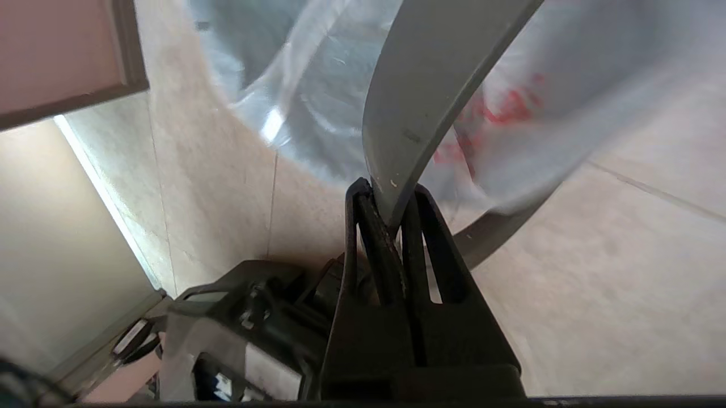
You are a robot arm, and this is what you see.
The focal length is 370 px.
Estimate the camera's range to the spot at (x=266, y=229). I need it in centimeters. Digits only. 73.8
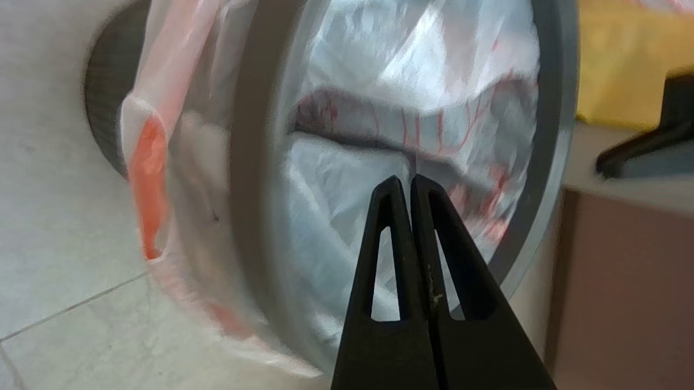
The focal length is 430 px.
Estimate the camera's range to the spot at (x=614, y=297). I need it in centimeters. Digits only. 113.0
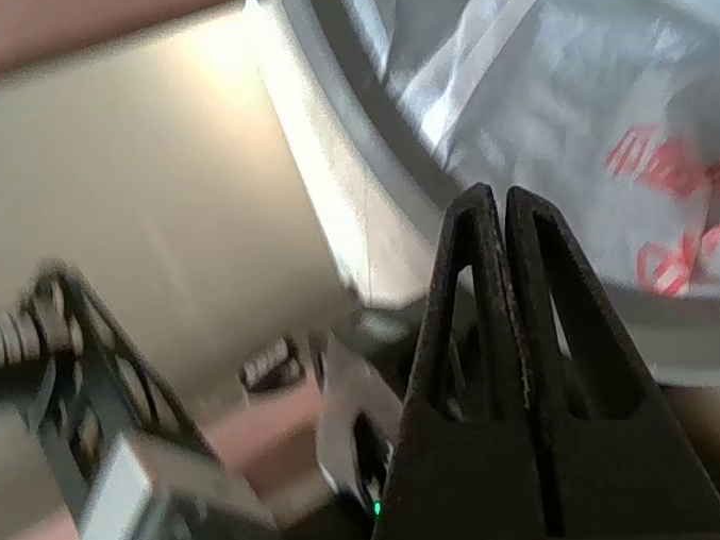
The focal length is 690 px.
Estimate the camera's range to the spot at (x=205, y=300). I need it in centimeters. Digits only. 140.8
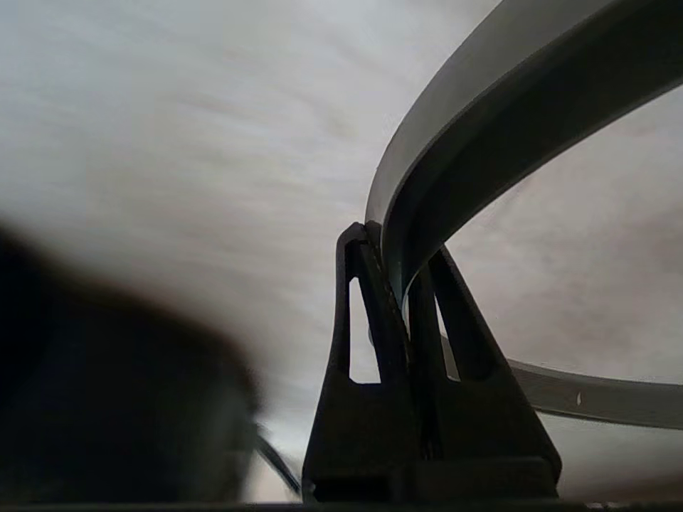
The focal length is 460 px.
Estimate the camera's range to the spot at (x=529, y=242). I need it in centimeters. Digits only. 31.4
